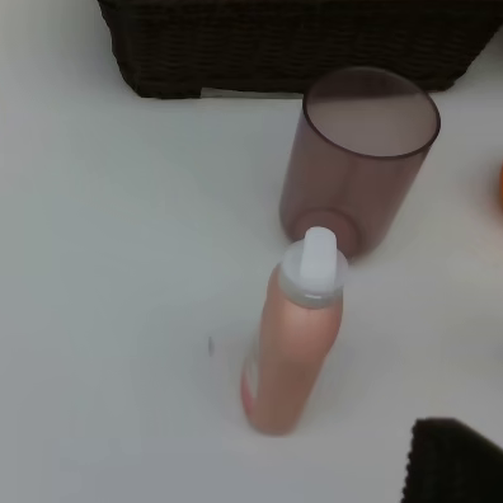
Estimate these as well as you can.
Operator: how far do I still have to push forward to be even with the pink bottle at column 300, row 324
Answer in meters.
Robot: around 0.189 m
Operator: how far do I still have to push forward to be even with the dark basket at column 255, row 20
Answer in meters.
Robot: around 0.389 m
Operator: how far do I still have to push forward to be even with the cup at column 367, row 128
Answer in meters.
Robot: around 0.298 m
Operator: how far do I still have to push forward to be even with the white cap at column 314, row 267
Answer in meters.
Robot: around 0.191 m
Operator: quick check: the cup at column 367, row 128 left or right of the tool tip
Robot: right
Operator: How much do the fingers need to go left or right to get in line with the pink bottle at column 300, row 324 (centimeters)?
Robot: right by 6.3 cm
